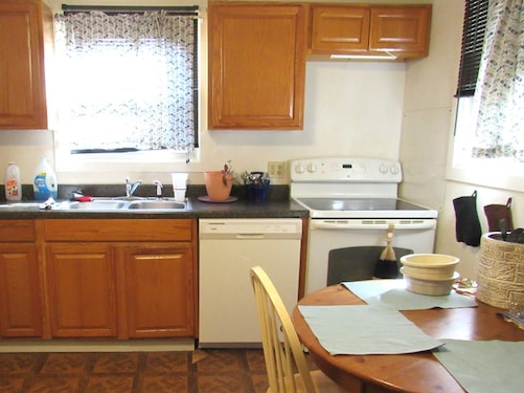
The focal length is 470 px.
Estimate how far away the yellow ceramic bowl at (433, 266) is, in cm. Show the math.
Edge pixels: (400, 262), (459, 262)
Actual span ≈ 19.8 cm
Apparent span = 459 - 400 = 59 px
Depth = focal length × actual span / apparent span = 470 × 19.8 / 59 = 157.7 cm
